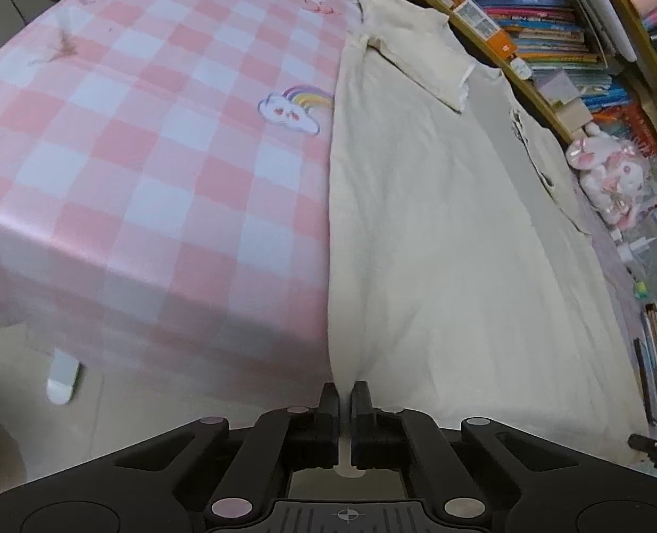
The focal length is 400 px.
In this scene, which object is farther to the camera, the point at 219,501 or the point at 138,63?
the point at 138,63

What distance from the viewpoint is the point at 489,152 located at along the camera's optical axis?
1.296 feet

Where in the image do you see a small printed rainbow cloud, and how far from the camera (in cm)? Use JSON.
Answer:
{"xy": [296, 108], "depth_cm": 23.0}

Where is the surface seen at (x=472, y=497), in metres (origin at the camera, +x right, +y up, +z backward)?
(0.025, -0.041, -0.059)

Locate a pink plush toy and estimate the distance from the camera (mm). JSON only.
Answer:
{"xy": [609, 174], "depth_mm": 673}

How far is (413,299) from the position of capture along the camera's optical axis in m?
0.215

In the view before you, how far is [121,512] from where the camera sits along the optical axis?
52mm

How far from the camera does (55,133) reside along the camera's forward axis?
0.428 feet

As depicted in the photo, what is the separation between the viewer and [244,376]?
0.171m

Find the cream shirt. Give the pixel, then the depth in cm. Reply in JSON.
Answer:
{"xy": [429, 227], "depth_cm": 25.5}

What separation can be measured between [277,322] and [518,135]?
528mm

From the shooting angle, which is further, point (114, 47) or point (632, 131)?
point (632, 131)

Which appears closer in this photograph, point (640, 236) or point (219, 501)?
point (219, 501)

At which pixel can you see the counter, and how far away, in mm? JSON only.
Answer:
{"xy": [147, 153], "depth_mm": 155}

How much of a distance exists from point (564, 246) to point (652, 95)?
2.089 feet

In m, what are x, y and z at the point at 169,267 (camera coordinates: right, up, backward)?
(-0.059, 0.000, -0.140)

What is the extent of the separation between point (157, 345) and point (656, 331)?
0.918m

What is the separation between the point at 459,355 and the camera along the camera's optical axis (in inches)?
8.60

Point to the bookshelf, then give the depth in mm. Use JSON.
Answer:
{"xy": [535, 9], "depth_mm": 553}

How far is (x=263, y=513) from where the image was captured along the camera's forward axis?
0.058 m

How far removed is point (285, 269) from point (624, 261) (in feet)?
2.962

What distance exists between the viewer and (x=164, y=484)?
0.201 ft
